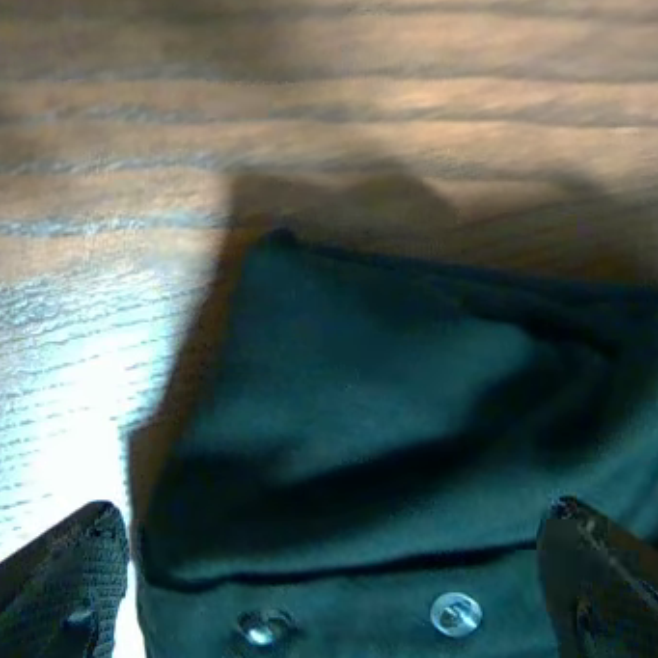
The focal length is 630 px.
**Question:** Estimate the camera's range to the garment at (485, 425).
**Answer:** ~16.7 centimeters

**Question:** Compute the lateral displacement of the garment at (485, 425) from the center of the fingertips.
**Answer:** 4.1 centimeters right

